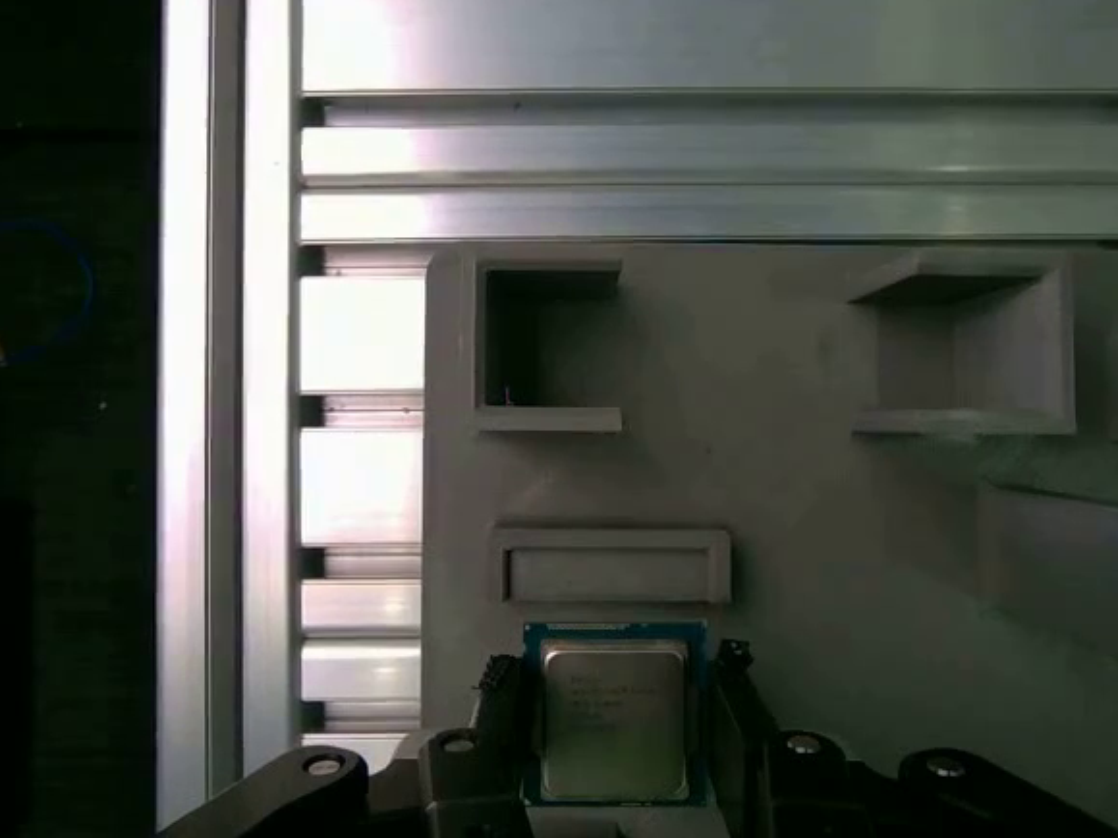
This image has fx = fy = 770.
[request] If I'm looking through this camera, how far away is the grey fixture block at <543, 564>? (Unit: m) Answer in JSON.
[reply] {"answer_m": 0.185}
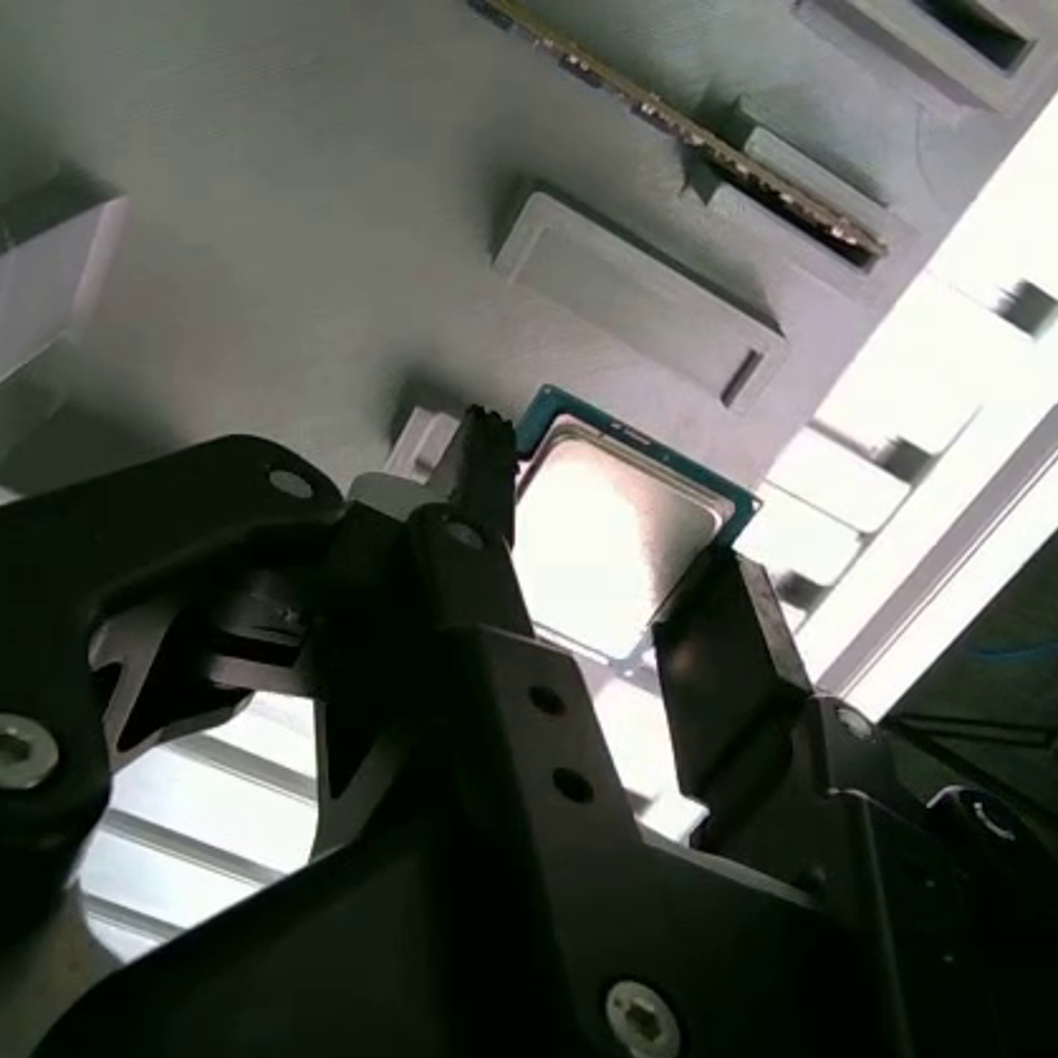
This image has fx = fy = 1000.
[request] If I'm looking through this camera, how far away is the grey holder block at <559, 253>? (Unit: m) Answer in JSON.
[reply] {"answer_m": 0.187}
